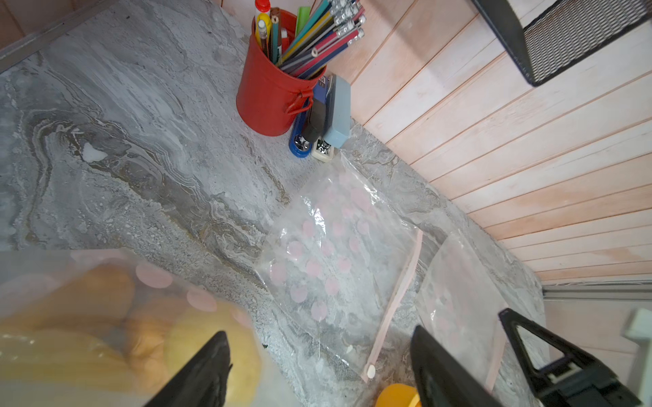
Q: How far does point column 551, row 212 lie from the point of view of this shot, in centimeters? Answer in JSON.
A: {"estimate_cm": 49.2}
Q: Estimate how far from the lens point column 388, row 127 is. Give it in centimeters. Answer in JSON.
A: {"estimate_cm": 45.8}
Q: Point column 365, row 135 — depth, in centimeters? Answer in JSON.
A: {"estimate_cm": 45.8}
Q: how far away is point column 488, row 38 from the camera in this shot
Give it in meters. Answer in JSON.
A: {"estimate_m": 0.309}
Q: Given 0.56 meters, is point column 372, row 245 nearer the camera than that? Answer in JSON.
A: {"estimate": true}
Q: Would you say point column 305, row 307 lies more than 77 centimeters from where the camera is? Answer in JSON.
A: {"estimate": false}
